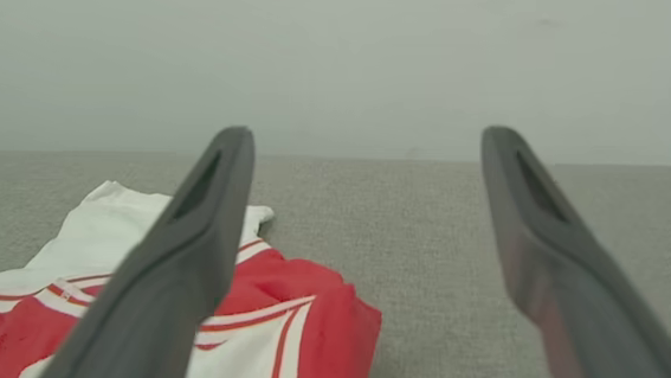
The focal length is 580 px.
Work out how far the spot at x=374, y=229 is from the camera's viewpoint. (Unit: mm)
386
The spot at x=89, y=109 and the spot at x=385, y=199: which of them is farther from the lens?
spot at x=89, y=109
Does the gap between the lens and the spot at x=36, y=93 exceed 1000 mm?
No.
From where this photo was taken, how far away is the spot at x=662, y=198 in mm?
411
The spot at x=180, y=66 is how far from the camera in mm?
677
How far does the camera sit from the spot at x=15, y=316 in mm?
305
